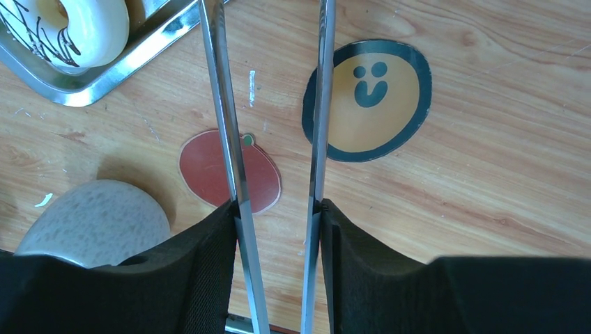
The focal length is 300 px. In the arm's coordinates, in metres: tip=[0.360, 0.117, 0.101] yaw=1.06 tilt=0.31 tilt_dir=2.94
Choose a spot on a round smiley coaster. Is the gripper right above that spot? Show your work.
Round smiley coaster: pixel (382, 87)
Spot straight below the gripper: (296, 130)
Gap right in the image ≈ 0.057 m
Gap up in the image ≈ 0.034 m
Image right, in the arm's axes = (cos(yaw), sin(yaw)) = (cos(1.06), sin(1.06)) = (0.489, 0.872)
Image up, in the arm's axes = (-sin(yaw), cos(yaw)) = (-0.872, 0.489)
Move = gap right * image right + gap up * image up = 0.057 * (0.489, 0.872) + 0.034 * (-0.872, 0.489) = (-0.002, 0.066) m
Goal = tip + move = (0.360, 0.117) + (-0.002, 0.066) = (0.358, 0.183) m
Length of the move = sqrt((-0.002)^2 + 0.066^2) = 0.066 m
Lined up (within 0.02 m)? 0.066 >= 0.02, so no
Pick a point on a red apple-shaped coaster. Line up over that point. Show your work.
Red apple-shaped coaster: pixel (202, 166)
Spot straight below the gripper: (296, 130)
Gap right in the image ≈ -0.078 m
Gap up in the image ≈ -0.037 m
Image right, in the arm's axes = (cos(yaw), sin(yaw)) = (cos(1.06), sin(1.06)) = (0.489, 0.872)
Image up, in the arm's axes = (-sin(yaw), cos(yaw)) = (-0.872, 0.489)
Move = gap right * image right + gap up * image up = -0.078 * (0.489, 0.872) + (-0.037) * (-0.872, 0.489) = (-0.006, -0.086) m
Goal = tip + move = (0.360, 0.117) + (-0.006, -0.086) = (0.354, 0.031) m
Length of the move = sqrt((-0.006)^2 + (-0.086)^2) = 0.086 m
Lined up to begin with (within 0.02 m)? 0.086 >= 0.02, so no
